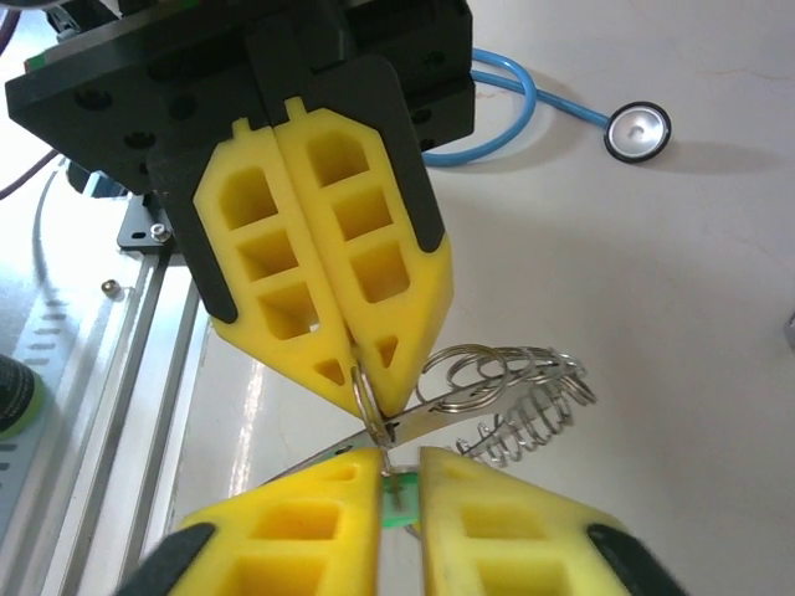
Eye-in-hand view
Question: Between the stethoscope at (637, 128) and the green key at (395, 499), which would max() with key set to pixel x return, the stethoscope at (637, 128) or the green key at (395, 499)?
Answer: the stethoscope

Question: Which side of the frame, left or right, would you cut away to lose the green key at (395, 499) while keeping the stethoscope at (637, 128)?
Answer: left

